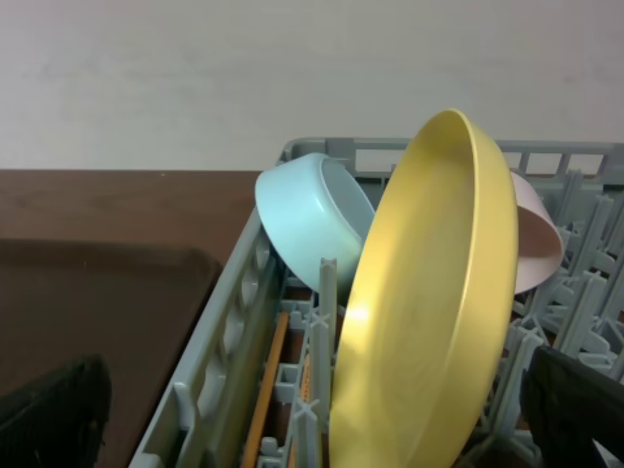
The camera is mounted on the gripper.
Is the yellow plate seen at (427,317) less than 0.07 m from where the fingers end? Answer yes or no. No
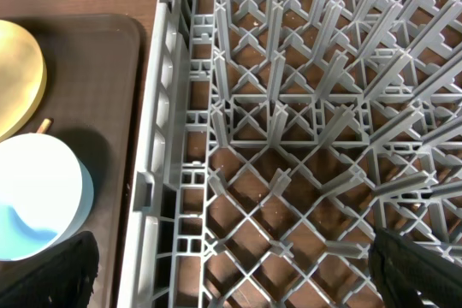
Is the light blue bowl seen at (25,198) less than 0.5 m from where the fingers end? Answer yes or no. Yes
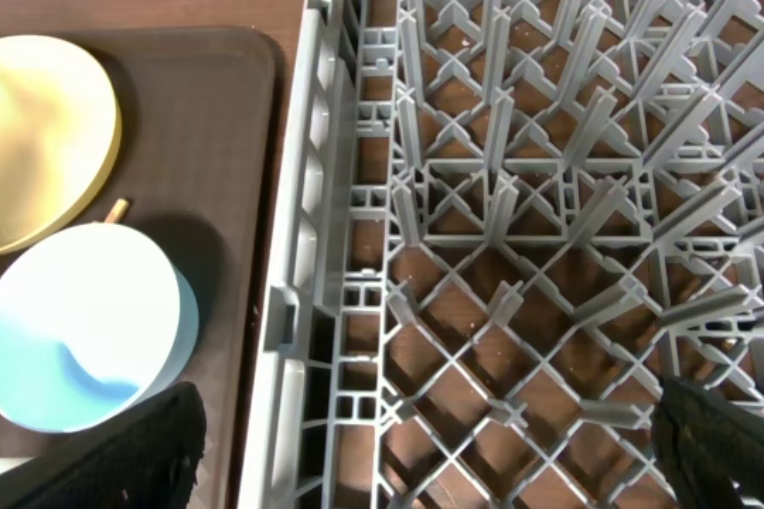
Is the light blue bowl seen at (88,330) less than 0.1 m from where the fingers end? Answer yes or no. No
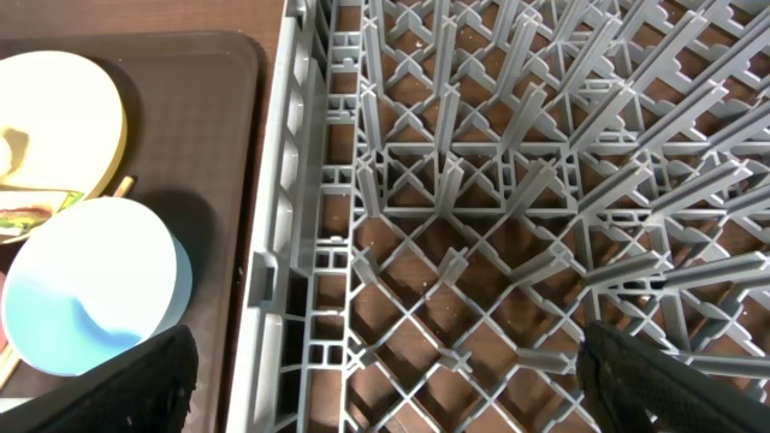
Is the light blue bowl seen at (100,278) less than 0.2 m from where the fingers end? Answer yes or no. No
